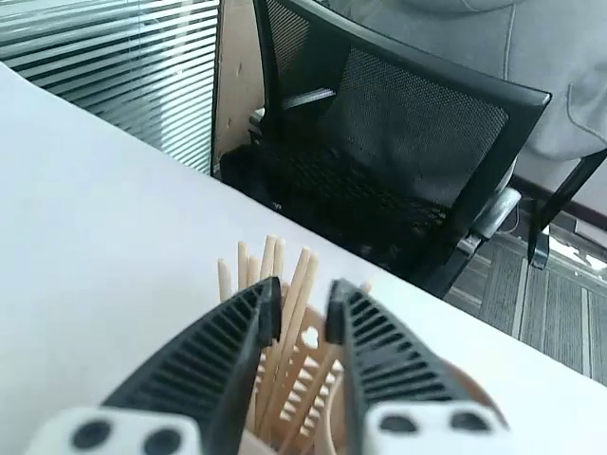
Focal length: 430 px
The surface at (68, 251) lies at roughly 43 cm from the camera.
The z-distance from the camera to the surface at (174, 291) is 41 cm.
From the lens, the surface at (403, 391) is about 9 cm away.
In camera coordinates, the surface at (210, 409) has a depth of 8 cm.
